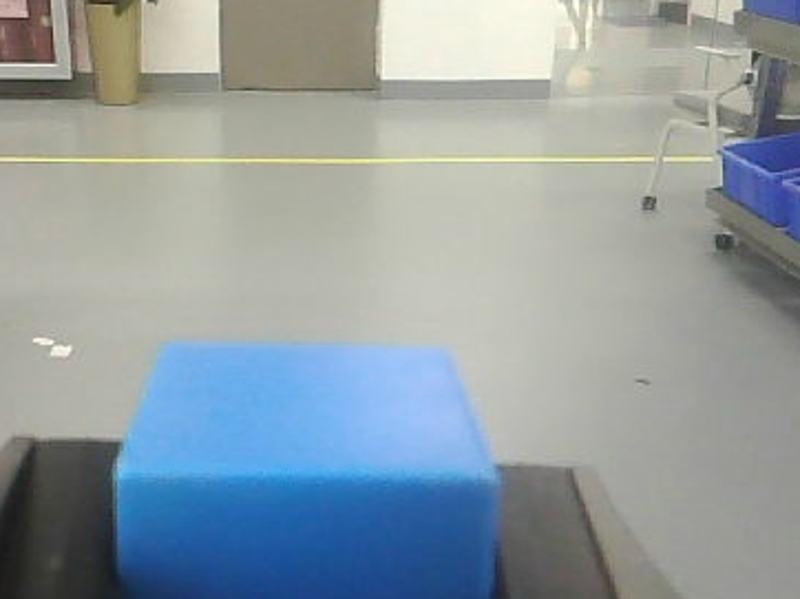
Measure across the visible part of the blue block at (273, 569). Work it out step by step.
Physical size ≈ 3.1 cm
Endpoints: (120, 569), (493, 569)
Size in pixels = 493 - 120 = 373 px
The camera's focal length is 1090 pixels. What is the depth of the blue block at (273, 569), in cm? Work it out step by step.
Depth = focal length × physical size / size in pixels = 1090 × 3.1 / 373 = 9.1 cm
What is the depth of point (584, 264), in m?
3.239
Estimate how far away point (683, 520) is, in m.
1.949
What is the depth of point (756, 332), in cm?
273.7
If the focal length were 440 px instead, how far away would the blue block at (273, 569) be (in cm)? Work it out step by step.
Depth = focal length × physical size / size in pixels = 440 × 3.1 / 373 = 3.7 cm
